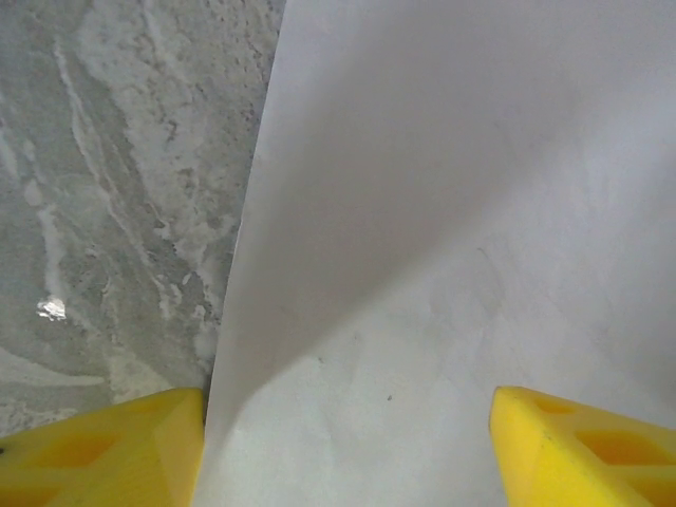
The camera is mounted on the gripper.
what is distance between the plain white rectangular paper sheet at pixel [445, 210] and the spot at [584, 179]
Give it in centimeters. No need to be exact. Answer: 4 centimeters
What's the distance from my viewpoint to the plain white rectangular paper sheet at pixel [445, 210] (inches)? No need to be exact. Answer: 4 inches
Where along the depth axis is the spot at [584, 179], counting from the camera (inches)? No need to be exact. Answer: 4 inches
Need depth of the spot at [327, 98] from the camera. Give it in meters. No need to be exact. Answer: 0.08 meters
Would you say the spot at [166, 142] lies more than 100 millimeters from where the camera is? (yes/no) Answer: no
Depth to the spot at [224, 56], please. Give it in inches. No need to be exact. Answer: 3 inches
